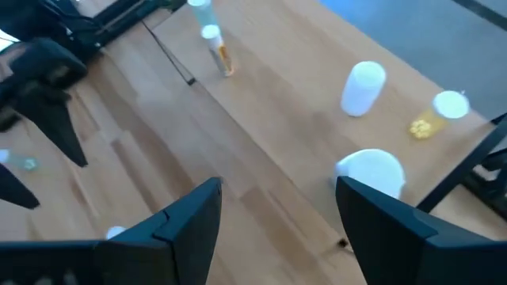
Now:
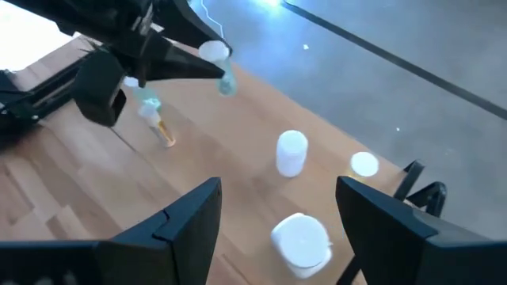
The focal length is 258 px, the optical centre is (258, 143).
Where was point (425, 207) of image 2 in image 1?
[497, 172]
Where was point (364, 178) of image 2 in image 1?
[444, 122]
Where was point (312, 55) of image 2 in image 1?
out of view
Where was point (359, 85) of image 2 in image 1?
[426, 37]
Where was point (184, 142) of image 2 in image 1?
[243, 72]
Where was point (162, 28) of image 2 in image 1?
out of view
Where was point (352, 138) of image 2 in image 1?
[430, 80]
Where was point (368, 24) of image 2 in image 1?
out of view
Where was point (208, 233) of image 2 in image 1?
on the gripper
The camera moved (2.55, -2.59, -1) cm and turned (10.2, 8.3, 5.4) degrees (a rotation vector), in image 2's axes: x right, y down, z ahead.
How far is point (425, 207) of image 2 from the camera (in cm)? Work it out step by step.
Same point in image 1: (497, 172)
Lens distortion: small
Corrected for the turn = (497, 172) rotated by (-10.2, -8.3, -5.4) degrees = (444, 194)
Disparity in x = 444 - 425 = 19 px
Pixels from centre = 444 - 258 = 186 px
Depth = (focal length × move right - pixels from centre × move ahead) / disparity = (258 × 2.55 - 186 × (-1)) / 19 = (657.9 - (-186)) / 19 = 843.9 / 19 = 44.4 cm
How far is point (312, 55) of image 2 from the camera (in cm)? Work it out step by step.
Same point in image 1: out of view, so can't triangulate
Depth by eye ≈ 176.0 cm
